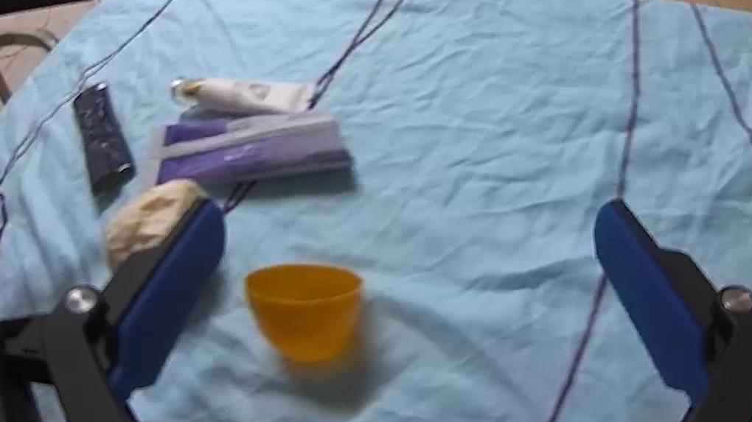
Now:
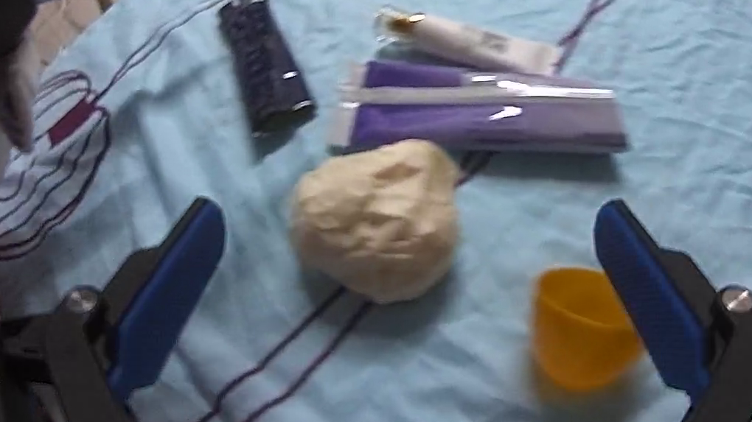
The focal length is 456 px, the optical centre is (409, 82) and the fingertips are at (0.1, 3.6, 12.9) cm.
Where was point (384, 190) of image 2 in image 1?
[149, 218]
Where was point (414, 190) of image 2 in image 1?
[171, 215]
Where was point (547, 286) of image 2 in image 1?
[253, 280]
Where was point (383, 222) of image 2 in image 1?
[148, 240]
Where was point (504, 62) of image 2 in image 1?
[264, 106]
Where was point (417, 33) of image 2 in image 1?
[201, 96]
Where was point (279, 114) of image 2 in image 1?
[108, 176]
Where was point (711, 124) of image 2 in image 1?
[456, 124]
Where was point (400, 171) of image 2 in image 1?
[160, 203]
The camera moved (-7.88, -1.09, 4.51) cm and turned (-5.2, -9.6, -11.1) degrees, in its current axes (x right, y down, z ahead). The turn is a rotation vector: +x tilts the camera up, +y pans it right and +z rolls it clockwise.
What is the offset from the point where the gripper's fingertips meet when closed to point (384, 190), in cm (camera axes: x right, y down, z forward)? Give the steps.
In image 1: (149, 218)
Lens distortion: too large to triangulate
Depth ≈ 13.4 cm
Right of the camera = (x − centre x) × depth ÷ focal length = (384 − 409) × 13.4 ÷ 456 = -0.7 cm
Down from the camera = (y − centre y) × depth ÷ focal length = (190 − 82) × 13.4 ÷ 456 = 3.2 cm
Offset = (right, down, depth) − fingertips = (-0.7, 3.2, 13.4) − (0.1, 3.6, 12.9) = (-0.8, -0.4, 0.5) cm
Between the fingers? maybe
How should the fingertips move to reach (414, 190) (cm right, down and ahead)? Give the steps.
In image 1: (171, 215)
Lens distortion: too large to triangulate
Depth ≈ 13.6 cm
Right of the camera = (x − centre x) × depth ÷ focal length = (414 − 409) × 13.6 ÷ 456 = 0.1 cm
Down from the camera = (y − centre y) × depth ÷ focal length = (190 − 82) × 13.6 ÷ 456 = 3.2 cm
Offset = (right, down, depth) − fingertips = (0.1, 3.2, 13.6) − (0.1, 3.6, 12.9) = (0.0, -0.4, 0.7) cm
Between the fingers? maybe
